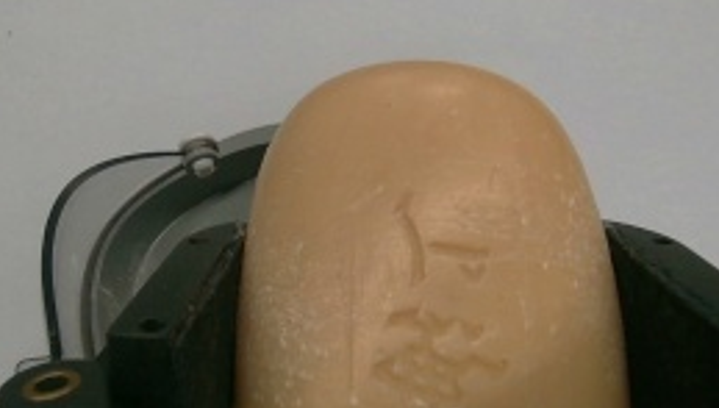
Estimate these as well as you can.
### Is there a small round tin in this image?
No

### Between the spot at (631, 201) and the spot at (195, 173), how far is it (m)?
0.147 m

